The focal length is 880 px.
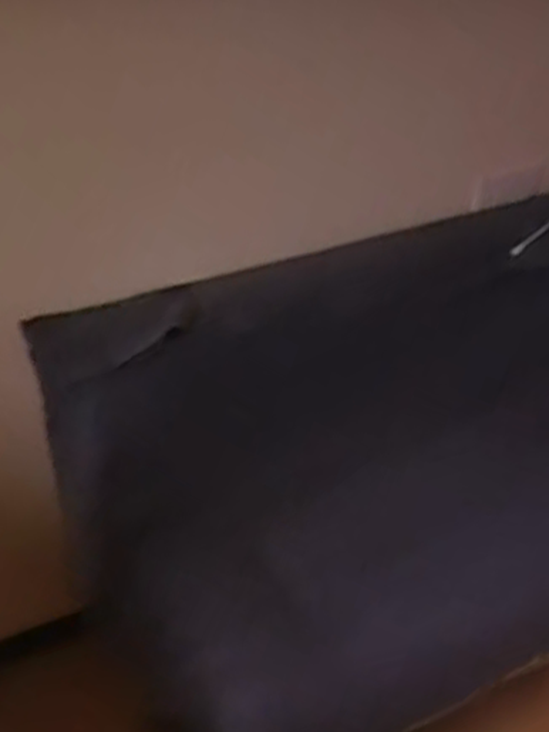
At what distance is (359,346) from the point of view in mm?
1854

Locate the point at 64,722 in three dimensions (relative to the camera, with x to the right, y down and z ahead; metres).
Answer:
(-0.449, 0.763, 1.834)

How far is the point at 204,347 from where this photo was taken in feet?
5.08

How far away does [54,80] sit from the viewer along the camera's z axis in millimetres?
1592

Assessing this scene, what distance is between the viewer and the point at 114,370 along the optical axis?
1461 mm

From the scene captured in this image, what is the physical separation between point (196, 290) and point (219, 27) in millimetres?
437

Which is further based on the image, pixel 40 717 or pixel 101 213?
pixel 101 213

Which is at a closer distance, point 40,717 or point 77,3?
point 77,3

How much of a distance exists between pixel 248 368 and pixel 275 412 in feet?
0.49

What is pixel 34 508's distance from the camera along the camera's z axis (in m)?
1.91

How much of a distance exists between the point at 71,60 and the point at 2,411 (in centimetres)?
72.0

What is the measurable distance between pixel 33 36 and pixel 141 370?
0.54 meters

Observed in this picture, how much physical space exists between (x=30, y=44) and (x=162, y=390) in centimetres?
58.1

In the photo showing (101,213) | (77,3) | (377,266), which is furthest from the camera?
(101,213)

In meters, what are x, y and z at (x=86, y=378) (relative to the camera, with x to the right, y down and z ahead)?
(-0.301, 0.024, 1.444)

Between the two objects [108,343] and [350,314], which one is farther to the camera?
[350,314]

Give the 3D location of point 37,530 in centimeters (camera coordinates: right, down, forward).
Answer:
(-51.7, 36.3, 193.1)

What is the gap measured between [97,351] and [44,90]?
1.649ft

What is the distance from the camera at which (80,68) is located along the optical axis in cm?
155.3

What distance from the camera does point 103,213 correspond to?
2.04 m

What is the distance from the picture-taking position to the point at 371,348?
1.88 meters

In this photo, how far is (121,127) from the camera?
1804mm

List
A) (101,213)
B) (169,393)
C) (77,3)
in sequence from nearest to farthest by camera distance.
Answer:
(77,3) → (169,393) → (101,213)
